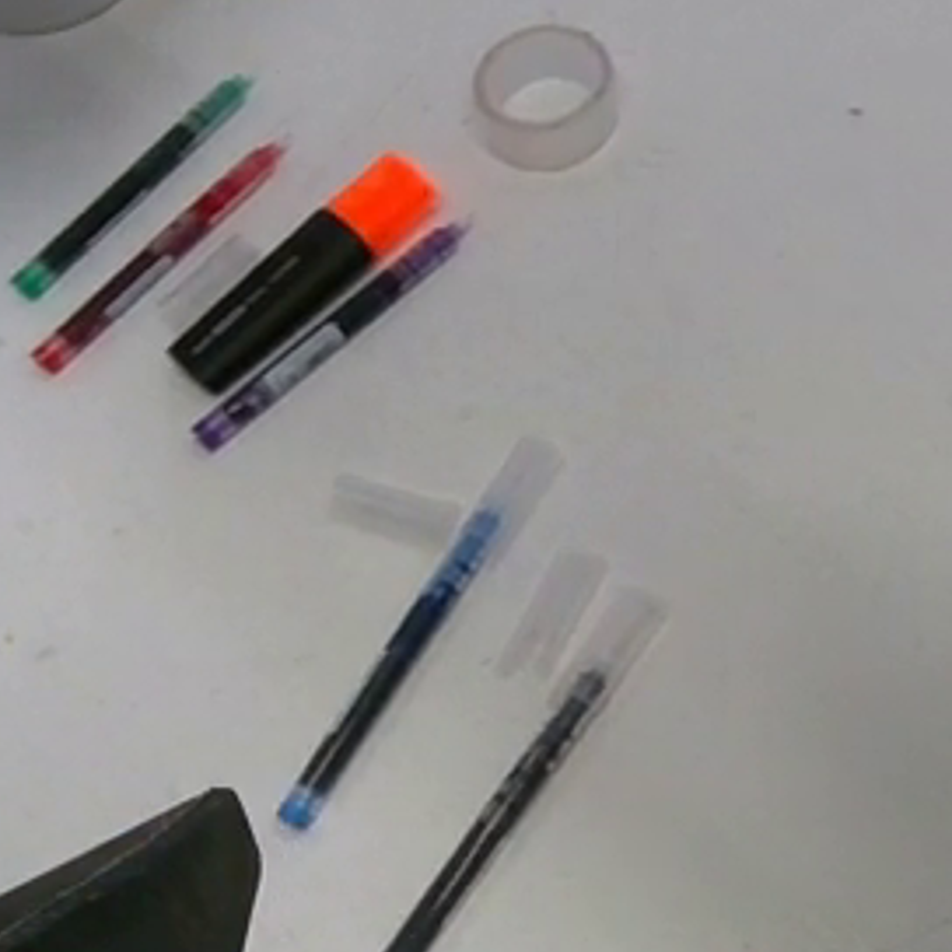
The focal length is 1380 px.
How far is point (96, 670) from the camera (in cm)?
41.9
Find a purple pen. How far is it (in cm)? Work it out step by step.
Position in the image: (435, 250)
Endpoints: (199, 442), (464, 224)
Size in the image = √((464 − 199)² + (442 − 224)²) = 343 px
Physical size ≈ 11.8 cm
Depth = focal length × physical size / size in the image = 1380 × 11.8 / 343 = 47.5 cm
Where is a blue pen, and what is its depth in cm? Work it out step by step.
Position in the image: (537, 467)
Endpoints: (285, 820), (546, 447)
Size in the image = √((546 − 285)² + (820 − 447)²) = 455 px
Physical size ≈ 14.1 cm
Depth = focal length × physical size / size in the image = 1380 × 14.1 / 455 = 42.8 cm
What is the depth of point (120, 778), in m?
0.41
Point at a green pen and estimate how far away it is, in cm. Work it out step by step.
Position in the image: (218, 110)
Endpoints: (19, 292), (250, 78)
Size in the image = √((250 − 19)² + (292 − 78)²) = 315 px
Physical size ≈ 11.8 cm
Depth = focal length × physical size / size in the image = 1380 × 11.8 / 315 = 51.7 cm
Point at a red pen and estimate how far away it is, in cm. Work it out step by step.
Position in the image: (257, 169)
Endpoints: (44, 365), (281, 142)
Size in the image = √((281 − 44)² + (365 − 142)²) = 325 px
Physical size ≈ 11.7 cm
Depth = focal length × physical size / size in the image = 1380 × 11.7 / 325 = 49.7 cm
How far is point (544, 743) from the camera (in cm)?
39.6
